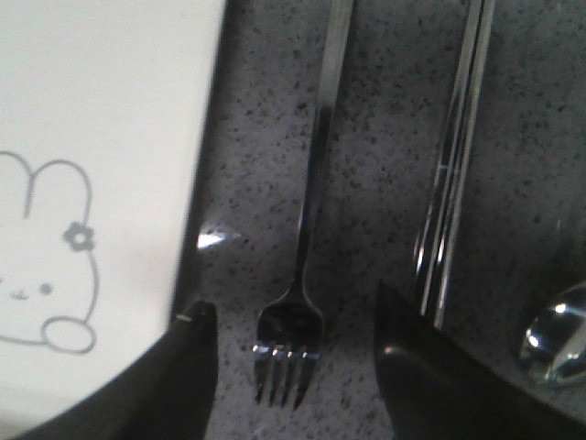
L/R offset to the spoon located at <552, 357> from the tips, in inches? Return JSON. Count right as positive.
=> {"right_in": 3.8}
Is the utensil located at <289, 330> within 2 inches of the gripper's line of approach? Return JSON.
=> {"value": true}
From the camera's perspective on the wrist, up or down to point at the spoon located at <552, 357>? Return JSON.
=> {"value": "down"}
